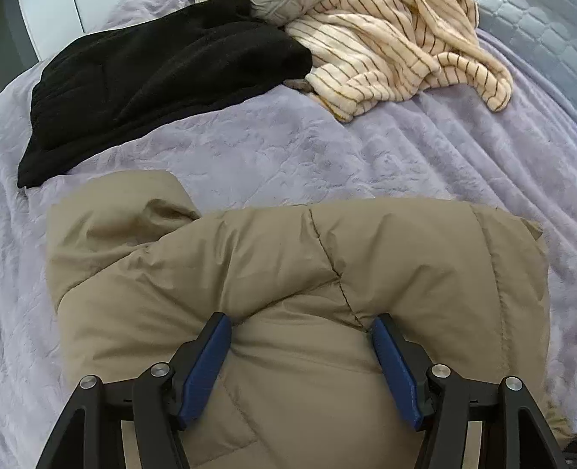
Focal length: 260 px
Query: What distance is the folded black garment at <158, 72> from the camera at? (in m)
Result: Somewhere near 0.285m.
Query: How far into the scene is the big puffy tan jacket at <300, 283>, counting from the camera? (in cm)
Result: Maybe 11.5cm.
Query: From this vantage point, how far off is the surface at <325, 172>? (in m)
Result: I'd estimate 0.253m.
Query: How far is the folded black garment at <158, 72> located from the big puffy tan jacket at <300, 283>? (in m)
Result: Approximately 0.353m.
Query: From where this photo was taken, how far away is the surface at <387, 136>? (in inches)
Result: 12.0in from the camera.
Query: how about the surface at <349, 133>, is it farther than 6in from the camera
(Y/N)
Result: Y
